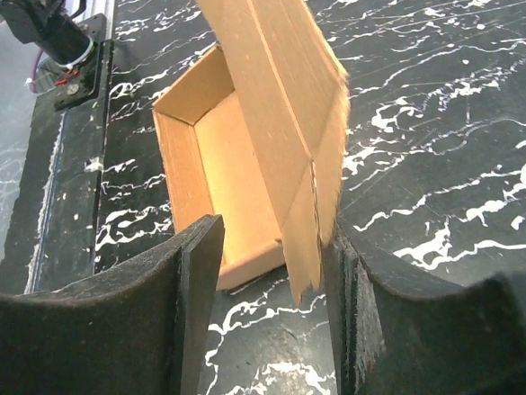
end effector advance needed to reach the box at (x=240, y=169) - 5.4 inches
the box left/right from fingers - left by 1.3 inches
